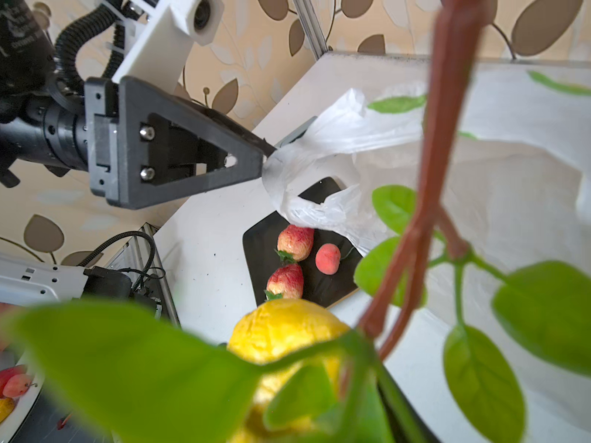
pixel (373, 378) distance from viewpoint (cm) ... 7.2
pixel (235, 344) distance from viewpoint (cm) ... 8.4
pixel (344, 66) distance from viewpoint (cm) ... 64.9
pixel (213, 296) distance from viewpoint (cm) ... 46.8
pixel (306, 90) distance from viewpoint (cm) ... 67.8
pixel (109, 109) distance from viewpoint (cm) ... 13.9
